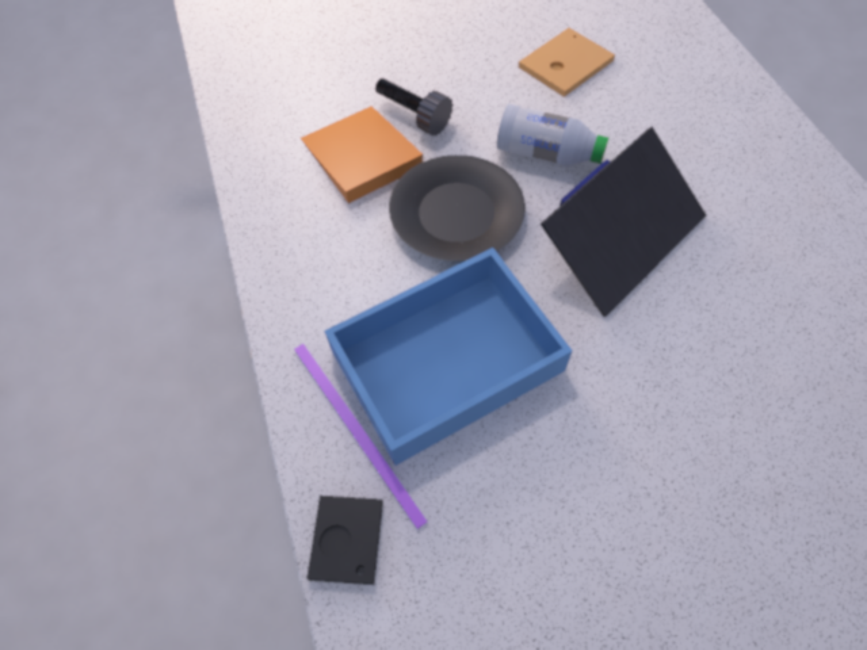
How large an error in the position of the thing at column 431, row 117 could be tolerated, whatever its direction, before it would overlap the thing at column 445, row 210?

3.7 centimeters

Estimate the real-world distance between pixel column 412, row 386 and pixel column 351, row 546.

15.3 centimeters

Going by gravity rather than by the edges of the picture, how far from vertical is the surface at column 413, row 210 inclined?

65°

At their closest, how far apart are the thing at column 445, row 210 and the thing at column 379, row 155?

0.5 centimeters

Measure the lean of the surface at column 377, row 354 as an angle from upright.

90°

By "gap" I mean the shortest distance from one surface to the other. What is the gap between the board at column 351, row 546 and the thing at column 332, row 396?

1.0 centimeters

